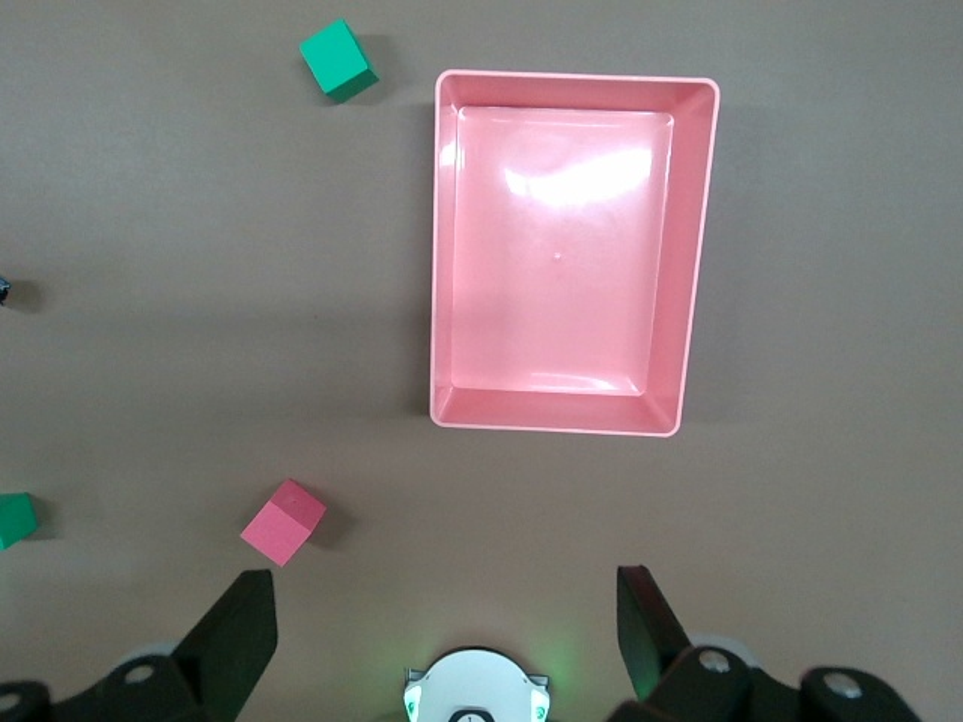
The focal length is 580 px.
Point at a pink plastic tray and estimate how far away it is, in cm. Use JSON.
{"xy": [574, 176], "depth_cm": 60.0}
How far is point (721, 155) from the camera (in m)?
0.589
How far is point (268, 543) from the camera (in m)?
0.650
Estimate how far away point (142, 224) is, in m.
0.631
